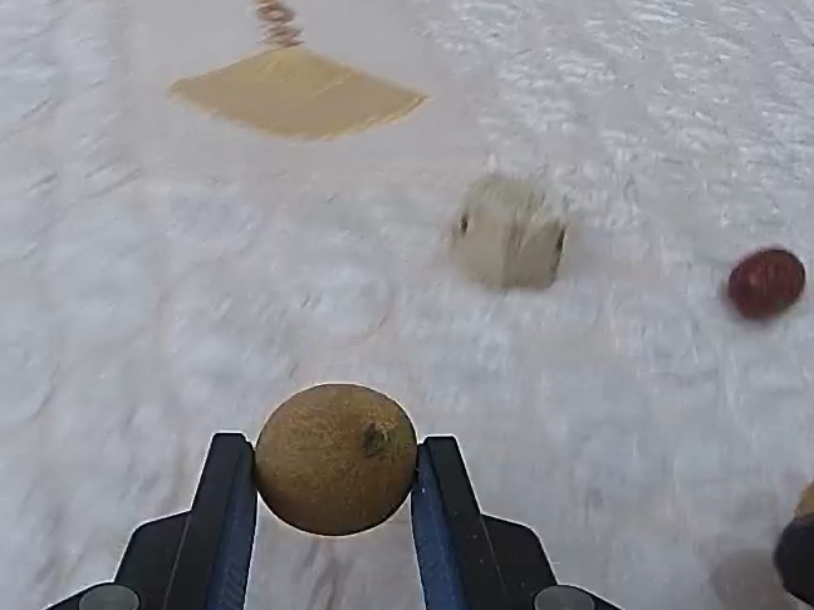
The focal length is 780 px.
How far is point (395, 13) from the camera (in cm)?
26.6
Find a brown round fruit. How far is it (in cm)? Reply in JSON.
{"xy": [336, 453], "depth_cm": 11.1}
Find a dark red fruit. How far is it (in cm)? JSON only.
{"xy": [768, 283], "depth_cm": 19.4}
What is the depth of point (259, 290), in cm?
18.7
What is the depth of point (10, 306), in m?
0.175
